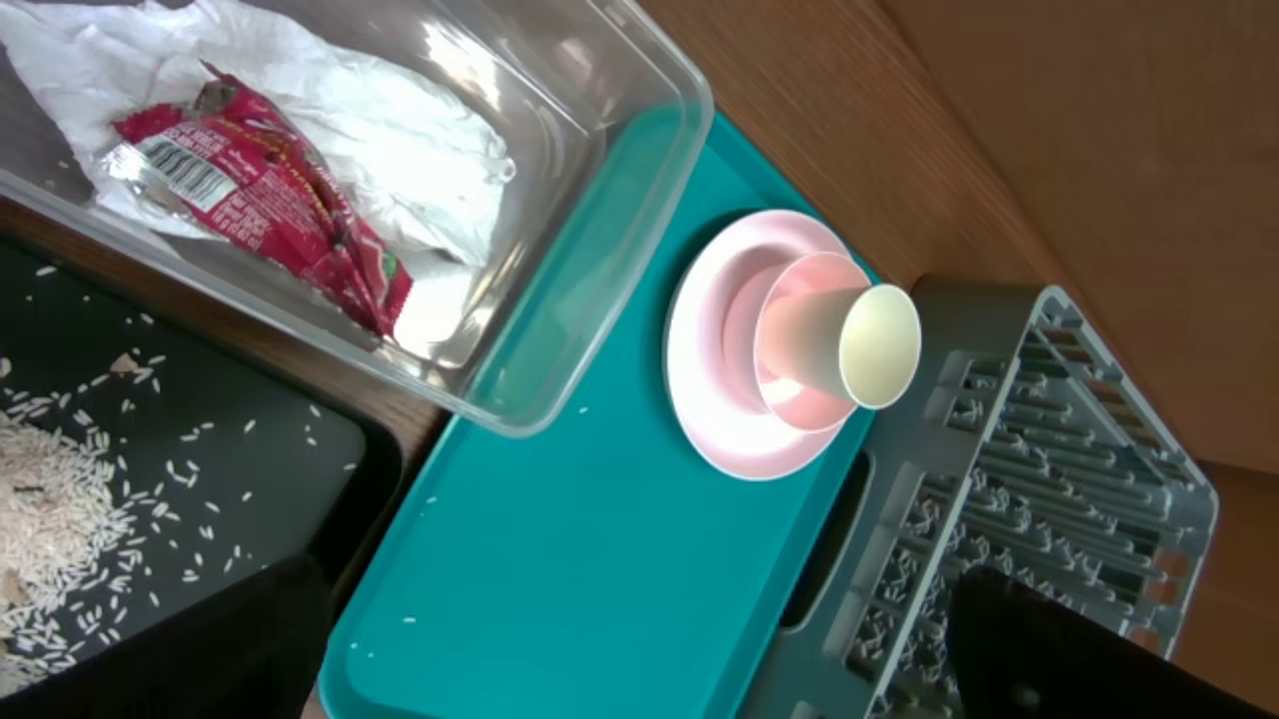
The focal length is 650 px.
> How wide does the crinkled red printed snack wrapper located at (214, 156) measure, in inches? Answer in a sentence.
The span of the crinkled red printed snack wrapper located at (214, 156) from edge to edge is 2.0 inches.
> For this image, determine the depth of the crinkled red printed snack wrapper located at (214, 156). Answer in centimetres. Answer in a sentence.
Looking through the camera, the crinkled red printed snack wrapper located at (214, 156) is about 24.1 centimetres away.
